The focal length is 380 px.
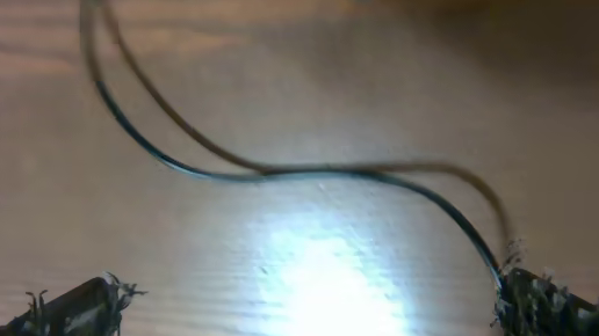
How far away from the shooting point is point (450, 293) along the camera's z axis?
199 mm

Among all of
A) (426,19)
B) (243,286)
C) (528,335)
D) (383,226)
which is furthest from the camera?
(243,286)

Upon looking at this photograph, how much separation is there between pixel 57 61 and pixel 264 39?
5.09 inches

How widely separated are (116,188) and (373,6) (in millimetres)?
181

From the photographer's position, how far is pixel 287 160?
205mm

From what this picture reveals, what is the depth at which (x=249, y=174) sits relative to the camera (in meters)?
0.211

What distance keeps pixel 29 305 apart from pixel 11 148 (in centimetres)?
11.4

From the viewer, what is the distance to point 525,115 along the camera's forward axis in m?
0.175

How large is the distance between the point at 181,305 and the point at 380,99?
0.575 ft

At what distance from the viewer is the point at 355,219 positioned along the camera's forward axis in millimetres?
203

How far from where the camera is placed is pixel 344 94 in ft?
0.629

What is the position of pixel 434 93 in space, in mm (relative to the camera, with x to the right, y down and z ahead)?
(65, -36, 182)

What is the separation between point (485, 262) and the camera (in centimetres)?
19.2

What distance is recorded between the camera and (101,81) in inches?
8.68

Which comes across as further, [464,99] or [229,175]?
[229,175]

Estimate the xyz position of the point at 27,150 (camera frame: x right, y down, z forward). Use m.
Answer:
(-0.175, -0.012, 0.242)

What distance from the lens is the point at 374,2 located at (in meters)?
0.181

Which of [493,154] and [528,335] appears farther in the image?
[493,154]

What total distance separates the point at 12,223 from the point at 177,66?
0.167m

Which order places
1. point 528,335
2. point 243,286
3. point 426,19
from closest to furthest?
1. point 528,335
2. point 426,19
3. point 243,286

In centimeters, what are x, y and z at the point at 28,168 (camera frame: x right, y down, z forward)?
(-17.7, 0.0, 24.4)

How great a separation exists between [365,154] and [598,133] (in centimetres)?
10.6
